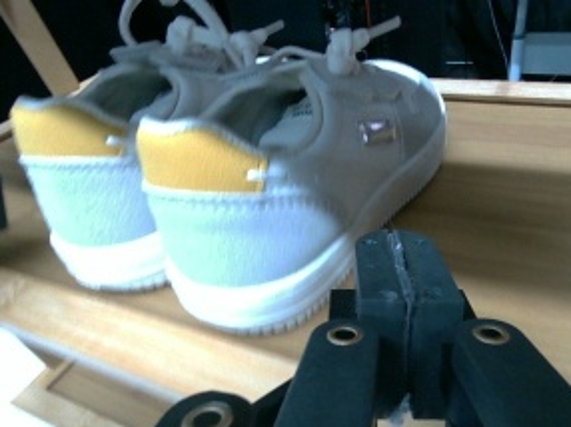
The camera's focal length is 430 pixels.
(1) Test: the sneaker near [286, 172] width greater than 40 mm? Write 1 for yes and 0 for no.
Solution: 1
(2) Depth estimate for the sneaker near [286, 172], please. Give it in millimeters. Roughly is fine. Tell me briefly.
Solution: Estimated at 115 mm.
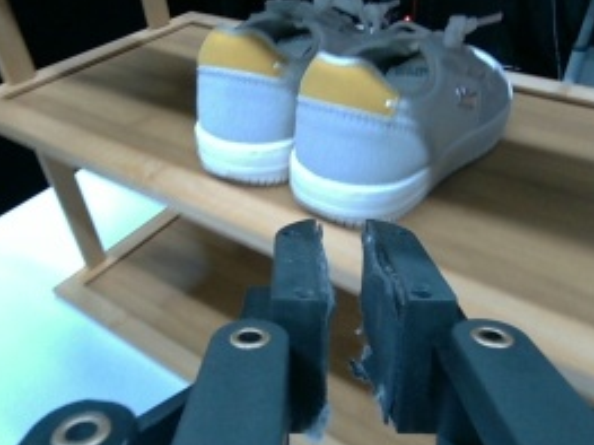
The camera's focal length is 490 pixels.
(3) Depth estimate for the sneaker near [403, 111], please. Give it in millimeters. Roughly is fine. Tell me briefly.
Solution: Estimated at 187 mm.
